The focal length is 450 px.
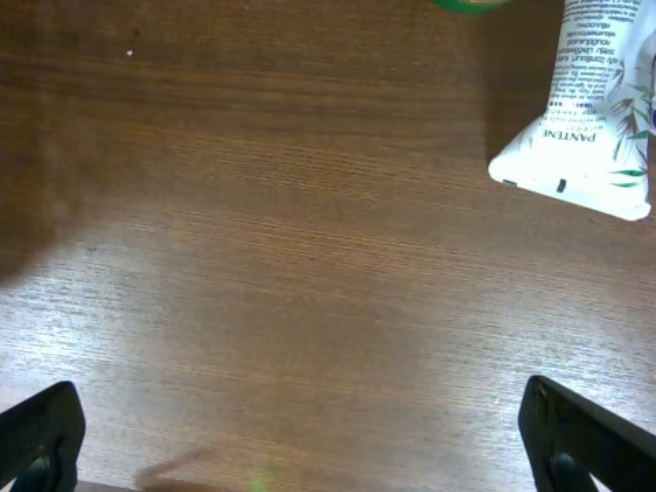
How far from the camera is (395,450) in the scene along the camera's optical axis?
12.72 inches

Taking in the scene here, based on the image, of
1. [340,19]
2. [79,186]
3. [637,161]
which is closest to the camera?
[637,161]

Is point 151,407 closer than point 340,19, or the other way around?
point 340,19

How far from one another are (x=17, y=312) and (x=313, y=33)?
27.5 cm

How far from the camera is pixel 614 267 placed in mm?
273

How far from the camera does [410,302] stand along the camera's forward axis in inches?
11.27

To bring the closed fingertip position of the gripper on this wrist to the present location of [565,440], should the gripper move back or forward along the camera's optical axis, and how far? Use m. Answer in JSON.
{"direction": "back", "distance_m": 0.017}

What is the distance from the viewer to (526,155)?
0.739 feet

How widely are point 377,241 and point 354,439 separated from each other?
0.151 m

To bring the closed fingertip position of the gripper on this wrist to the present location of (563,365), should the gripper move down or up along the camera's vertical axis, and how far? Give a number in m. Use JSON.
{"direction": "down", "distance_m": 0.044}

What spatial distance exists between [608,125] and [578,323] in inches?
5.40

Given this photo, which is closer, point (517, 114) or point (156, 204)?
point (517, 114)

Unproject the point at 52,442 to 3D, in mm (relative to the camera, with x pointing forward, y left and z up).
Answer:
(84, 55, -39)

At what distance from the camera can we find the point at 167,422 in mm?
326

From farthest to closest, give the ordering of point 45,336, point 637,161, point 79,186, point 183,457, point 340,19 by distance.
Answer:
point 183,457 → point 45,336 → point 79,186 → point 340,19 → point 637,161

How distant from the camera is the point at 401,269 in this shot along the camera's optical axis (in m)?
0.280

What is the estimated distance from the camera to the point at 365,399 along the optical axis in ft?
1.020

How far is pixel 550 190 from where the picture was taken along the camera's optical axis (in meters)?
0.235

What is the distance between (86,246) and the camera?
0.284 m

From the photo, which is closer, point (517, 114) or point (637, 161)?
point (637, 161)

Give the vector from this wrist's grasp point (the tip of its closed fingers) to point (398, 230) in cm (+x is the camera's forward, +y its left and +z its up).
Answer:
(17.6, -4.8, 4.3)

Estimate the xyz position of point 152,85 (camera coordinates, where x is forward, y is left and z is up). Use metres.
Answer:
(0.250, 0.101, 0.093)

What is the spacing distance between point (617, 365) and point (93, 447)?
0.382m

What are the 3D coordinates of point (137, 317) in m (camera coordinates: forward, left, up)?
(0.298, 0.132, -0.049)

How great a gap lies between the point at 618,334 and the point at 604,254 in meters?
0.056

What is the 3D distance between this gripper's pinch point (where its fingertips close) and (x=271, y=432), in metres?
0.254

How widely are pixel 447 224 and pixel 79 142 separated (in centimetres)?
22.8
